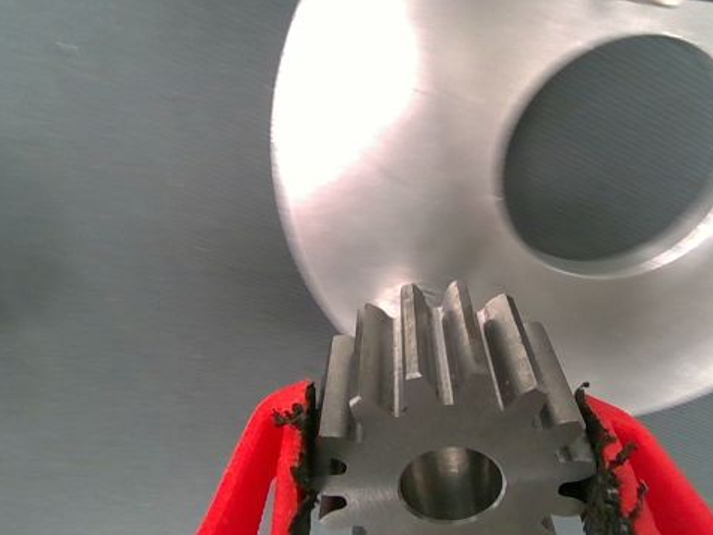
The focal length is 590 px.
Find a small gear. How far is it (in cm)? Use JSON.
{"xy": [453, 441], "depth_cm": 8.1}
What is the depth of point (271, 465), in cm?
7.9
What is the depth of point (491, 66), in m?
0.11
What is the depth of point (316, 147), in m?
0.12
